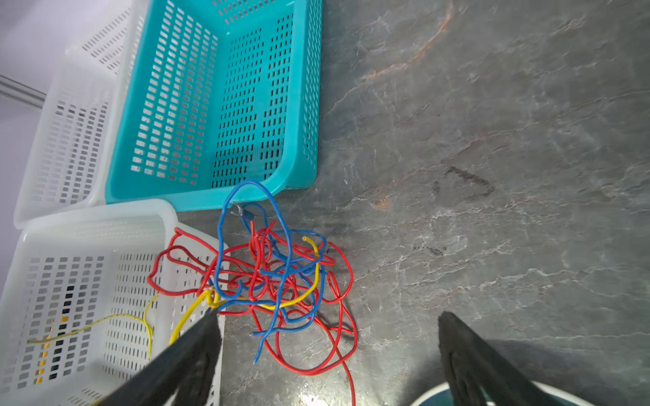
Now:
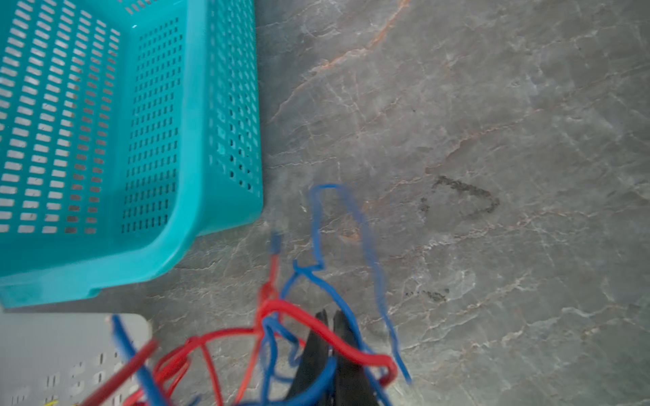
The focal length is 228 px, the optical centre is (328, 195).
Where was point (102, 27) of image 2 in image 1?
[207, 34]
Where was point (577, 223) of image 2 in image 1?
[551, 210]
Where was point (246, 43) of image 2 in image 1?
[318, 51]
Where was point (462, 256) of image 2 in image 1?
[459, 226]
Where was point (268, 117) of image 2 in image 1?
[325, 111]
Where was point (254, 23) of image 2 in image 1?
[321, 37]
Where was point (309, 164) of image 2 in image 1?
[353, 149]
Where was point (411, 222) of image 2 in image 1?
[425, 198]
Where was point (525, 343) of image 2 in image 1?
[496, 290]
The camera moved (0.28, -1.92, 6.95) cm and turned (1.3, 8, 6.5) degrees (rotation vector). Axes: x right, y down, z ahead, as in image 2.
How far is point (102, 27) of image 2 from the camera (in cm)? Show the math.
Match in image 1: (207, 34)
Lens distortion: small, but non-square pixels can throw off triangulation
Depth ≈ 28.7 cm
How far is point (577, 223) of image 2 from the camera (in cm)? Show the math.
Match in image 1: (551, 210)
Lens distortion: small
Corrected for the turn = (551, 210) rotated by (-1.3, -8, -6.5) degrees = (496, 192)
Shift in x = 496 - 577 = -81 px
Pixels from centre = 496 - 328 = 168 px
Depth = (focal length * move right - pixels from centre * move ahead) / shift = (228 * 0.28 - 168 * 6.95) / (-81) = (63.84 - 1167.6) / (-81) = -1103.76 / (-81) = 13.6 cm
